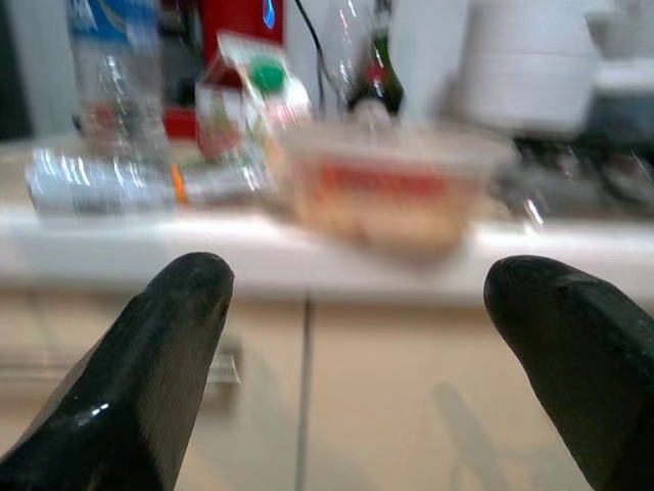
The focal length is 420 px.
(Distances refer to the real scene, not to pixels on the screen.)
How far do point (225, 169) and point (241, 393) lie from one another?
156 mm

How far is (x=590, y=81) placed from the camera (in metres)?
0.538

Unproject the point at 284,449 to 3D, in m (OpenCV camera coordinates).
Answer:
(-0.031, 0.159, 0.314)

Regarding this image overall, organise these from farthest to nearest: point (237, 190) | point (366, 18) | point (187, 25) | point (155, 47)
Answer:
1. point (366, 18)
2. point (187, 25)
3. point (155, 47)
4. point (237, 190)

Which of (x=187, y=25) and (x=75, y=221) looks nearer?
(x=75, y=221)

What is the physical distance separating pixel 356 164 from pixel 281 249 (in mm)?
66

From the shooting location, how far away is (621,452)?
0.212 ft

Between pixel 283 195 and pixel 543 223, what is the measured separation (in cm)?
18.8

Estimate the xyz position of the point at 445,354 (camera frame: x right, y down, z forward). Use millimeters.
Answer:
(83, 78, 283)

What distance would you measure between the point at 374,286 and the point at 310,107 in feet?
0.552

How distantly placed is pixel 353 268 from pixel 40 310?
0.645 feet

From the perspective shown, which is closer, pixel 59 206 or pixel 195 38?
pixel 59 206

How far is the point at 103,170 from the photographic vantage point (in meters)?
0.234

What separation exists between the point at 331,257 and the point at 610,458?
0.595 ft

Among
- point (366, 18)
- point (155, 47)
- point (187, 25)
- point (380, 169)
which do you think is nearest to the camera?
point (380, 169)

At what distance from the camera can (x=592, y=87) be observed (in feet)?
1.784

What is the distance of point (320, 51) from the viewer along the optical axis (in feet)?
2.370

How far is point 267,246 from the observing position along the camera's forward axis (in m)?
0.242

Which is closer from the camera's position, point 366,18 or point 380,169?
point 380,169

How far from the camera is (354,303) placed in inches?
10.43

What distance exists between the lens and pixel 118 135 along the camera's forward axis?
0.321 m

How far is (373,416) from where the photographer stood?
30.4 cm

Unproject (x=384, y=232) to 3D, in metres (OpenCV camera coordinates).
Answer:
(0.034, -0.005, 0.233)
